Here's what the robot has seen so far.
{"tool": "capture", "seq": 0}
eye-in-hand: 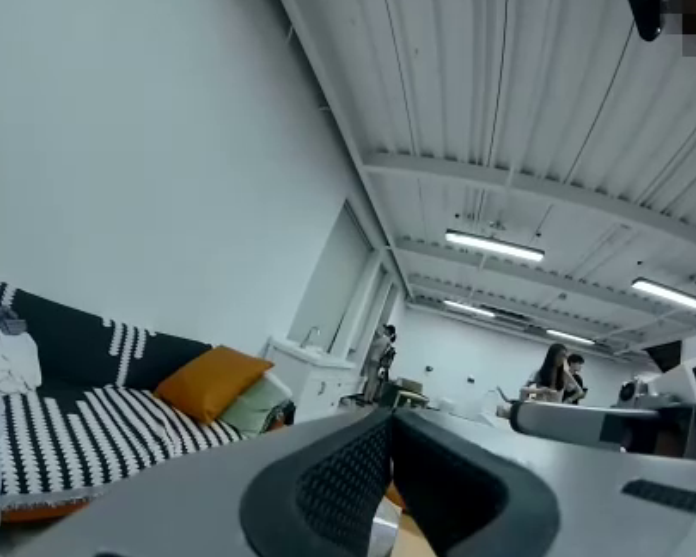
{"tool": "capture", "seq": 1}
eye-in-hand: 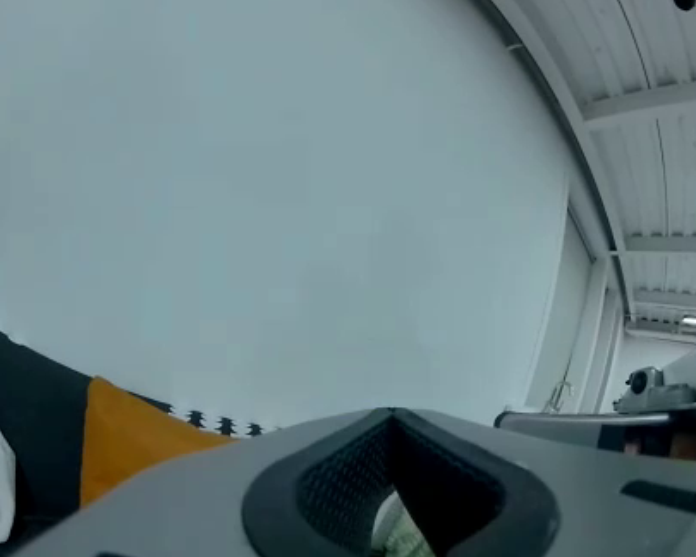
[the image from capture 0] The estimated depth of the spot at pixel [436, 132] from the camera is 2.01 metres.
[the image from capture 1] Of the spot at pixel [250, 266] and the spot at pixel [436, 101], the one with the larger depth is the spot at pixel [436, 101].
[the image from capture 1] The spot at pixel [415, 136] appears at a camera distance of 0.76 metres.
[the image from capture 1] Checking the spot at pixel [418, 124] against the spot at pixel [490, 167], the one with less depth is the spot at pixel [418, 124].
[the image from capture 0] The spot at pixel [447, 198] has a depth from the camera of 2.79 metres.
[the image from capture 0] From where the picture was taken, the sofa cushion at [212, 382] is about 1.15 metres away.
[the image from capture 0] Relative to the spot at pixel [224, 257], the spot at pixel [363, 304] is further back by 2.40 metres.
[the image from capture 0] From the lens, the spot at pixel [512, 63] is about 1.17 metres away.
